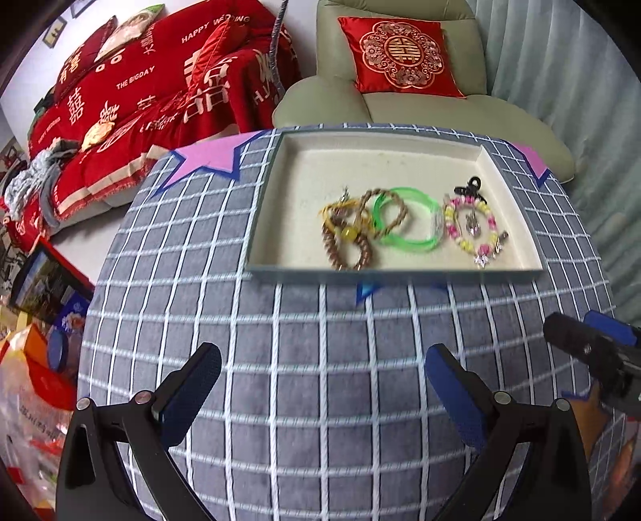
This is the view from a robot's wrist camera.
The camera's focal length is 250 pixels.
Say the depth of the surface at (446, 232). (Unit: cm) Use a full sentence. From where the picture was taken, the surface at (446, 232) is about 23.4 cm away.
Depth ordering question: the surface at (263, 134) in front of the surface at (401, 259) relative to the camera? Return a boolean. False
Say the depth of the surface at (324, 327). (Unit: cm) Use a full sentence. The range from the camera to the surface at (324, 327) is 20.0 cm.
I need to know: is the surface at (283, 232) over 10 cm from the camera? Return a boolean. True
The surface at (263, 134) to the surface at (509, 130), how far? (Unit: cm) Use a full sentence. Measured in 3D, the distance from the surface at (263, 134) to the surface at (509, 130) is 74.6 cm.
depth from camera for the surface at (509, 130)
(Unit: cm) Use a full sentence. The scene depth at the surface at (509, 130) is 51.8 cm.
